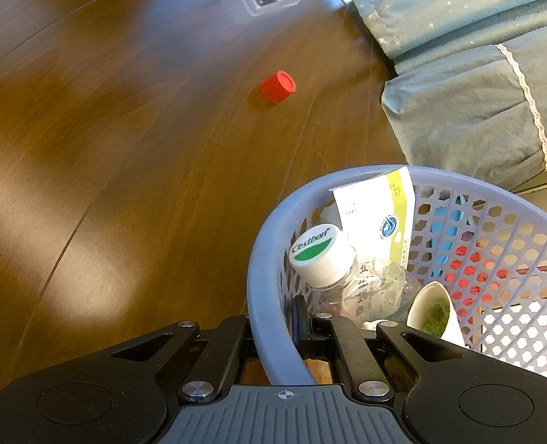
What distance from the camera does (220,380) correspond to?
0.06 metres

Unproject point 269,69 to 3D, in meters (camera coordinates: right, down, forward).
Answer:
(-0.006, -0.209, 0.371)

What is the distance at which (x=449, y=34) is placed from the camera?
2.029 feet

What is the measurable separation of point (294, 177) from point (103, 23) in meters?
0.28

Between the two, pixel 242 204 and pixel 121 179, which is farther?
pixel 242 204

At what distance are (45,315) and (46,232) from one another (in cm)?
5.5

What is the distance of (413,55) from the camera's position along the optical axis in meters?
0.71

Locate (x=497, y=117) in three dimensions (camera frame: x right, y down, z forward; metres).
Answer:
(0.488, -0.234, 0.492)

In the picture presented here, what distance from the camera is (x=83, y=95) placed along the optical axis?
0.636ft

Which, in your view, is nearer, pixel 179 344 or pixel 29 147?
pixel 179 344

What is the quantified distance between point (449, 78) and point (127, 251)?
0.71m

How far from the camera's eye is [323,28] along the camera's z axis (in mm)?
551

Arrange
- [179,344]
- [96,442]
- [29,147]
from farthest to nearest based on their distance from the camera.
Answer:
[29,147] → [179,344] → [96,442]

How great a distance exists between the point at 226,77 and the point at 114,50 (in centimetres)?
13.4

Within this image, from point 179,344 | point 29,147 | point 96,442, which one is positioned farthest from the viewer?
point 29,147

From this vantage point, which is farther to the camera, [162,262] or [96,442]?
[162,262]

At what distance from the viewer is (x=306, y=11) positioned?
520 millimetres

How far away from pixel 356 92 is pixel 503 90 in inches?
13.69

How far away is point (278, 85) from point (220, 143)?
11.3 cm

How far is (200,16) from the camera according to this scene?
307 mm

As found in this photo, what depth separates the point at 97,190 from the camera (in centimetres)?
19.1

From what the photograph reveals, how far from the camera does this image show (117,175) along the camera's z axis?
0.20 meters

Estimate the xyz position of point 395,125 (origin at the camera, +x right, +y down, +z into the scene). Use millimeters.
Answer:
(296, -238, 659)
